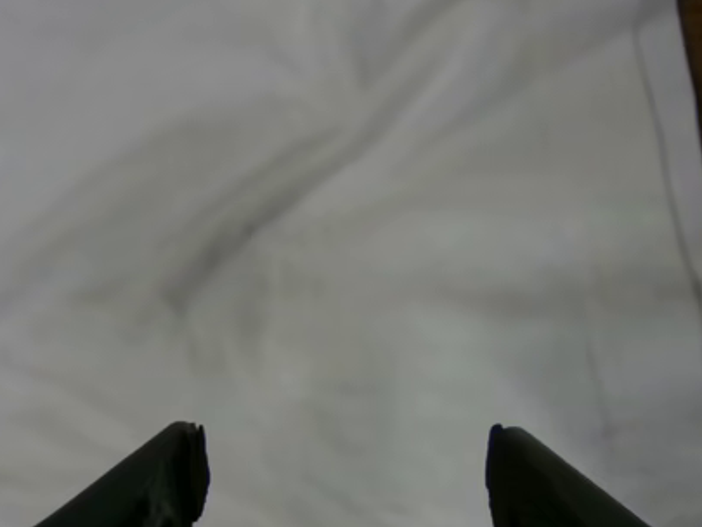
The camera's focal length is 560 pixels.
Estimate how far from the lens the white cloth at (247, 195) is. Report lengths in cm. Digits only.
16.8
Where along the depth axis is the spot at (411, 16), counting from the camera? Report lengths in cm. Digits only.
15.0
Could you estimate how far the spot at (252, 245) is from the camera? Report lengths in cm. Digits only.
16.9
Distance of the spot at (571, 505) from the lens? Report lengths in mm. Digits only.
66
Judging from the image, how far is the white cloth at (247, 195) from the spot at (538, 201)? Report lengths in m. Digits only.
0.083
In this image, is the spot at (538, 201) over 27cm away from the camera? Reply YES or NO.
NO.
